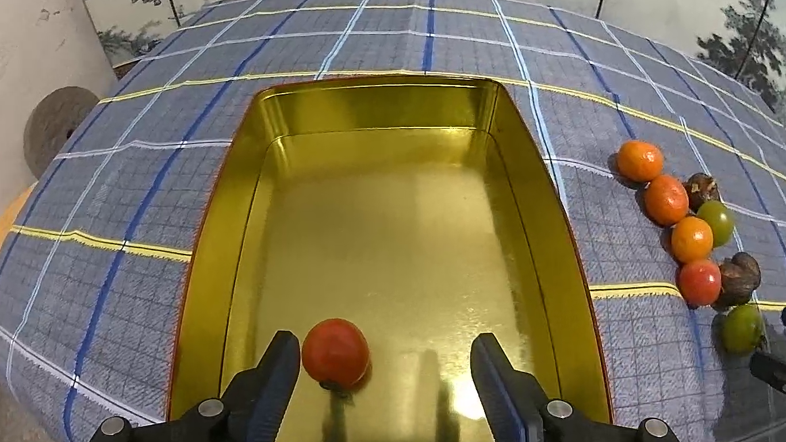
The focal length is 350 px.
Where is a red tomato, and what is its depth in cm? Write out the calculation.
Position in the image: (336, 353)
Edges: (314, 380), (362, 332)
Size in the image = √((362 - 314)² + (380 - 332)²) = 68 px
Actual size ≈ 3.0 cm
Depth = focal length · actual size / size in the image = 350 · 3.0 / 68 = 15.4 cm
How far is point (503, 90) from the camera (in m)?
0.211
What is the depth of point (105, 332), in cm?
17.6
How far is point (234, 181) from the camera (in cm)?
19.4
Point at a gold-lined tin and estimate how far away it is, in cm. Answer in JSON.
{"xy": [371, 110], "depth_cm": 24.5}
